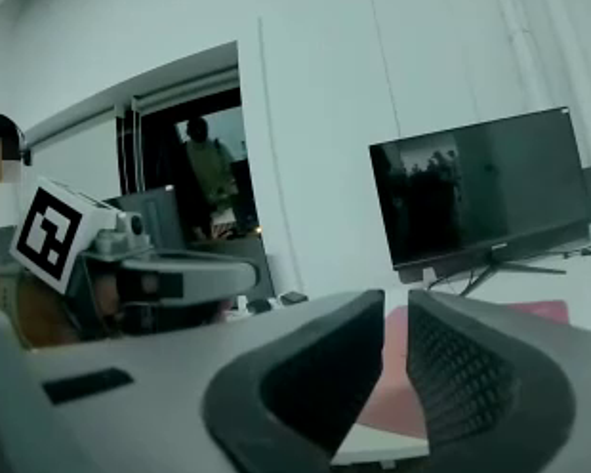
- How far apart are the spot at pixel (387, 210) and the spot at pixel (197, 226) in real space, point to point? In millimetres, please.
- ~1179 mm
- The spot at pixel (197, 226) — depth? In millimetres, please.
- ~1657 mm
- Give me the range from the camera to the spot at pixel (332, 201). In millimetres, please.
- ~1041 mm
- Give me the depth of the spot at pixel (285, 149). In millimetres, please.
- ~1068 mm
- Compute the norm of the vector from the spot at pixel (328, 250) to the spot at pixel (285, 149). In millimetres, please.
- ~405 mm
